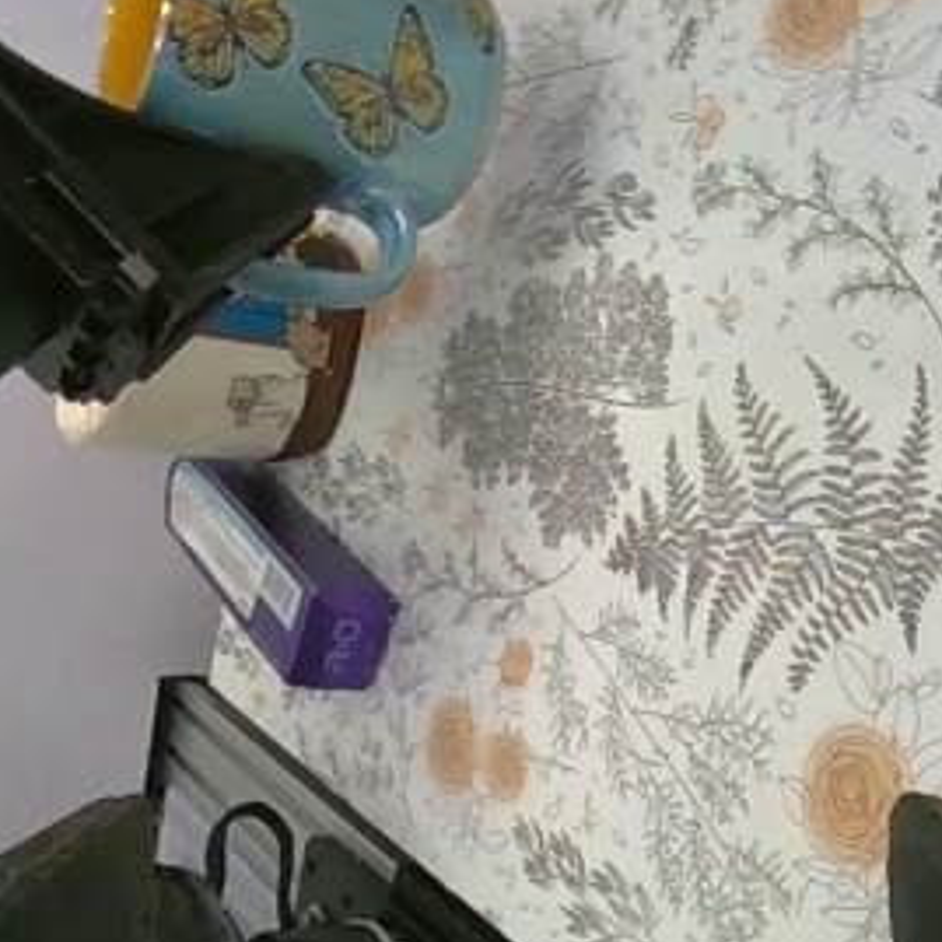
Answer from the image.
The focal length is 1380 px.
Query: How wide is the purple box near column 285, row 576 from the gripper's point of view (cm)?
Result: approx. 5.7 centimeters
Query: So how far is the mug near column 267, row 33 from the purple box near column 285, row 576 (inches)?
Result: approx. 10.0 inches
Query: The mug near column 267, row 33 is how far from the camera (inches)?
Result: approx. 16.0 inches
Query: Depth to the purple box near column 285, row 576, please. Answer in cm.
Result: approx. 60.7 centimeters
